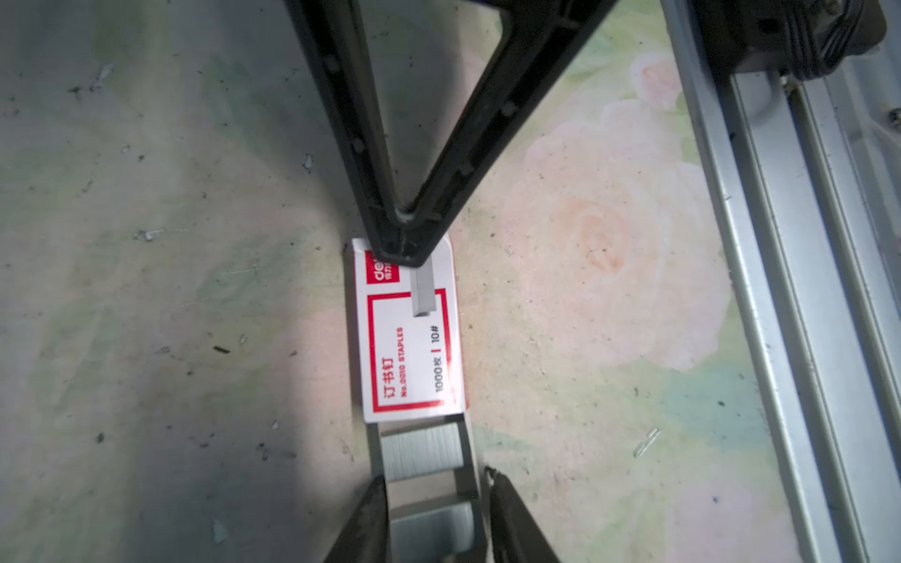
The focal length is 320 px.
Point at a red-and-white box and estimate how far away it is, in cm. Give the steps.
Location: (411, 366)
Edge pixels: (358, 331), (458, 324)
Size in the image = √((458 − 358)² + (331 − 324)²) = 100 px
Physical size ≈ 3.0 cm
Distance = focal length × physical size / size in the image = 320 × 3.0 / 100 = 9.6 cm
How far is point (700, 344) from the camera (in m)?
0.11
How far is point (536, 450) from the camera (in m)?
0.10
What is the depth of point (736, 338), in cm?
11.5
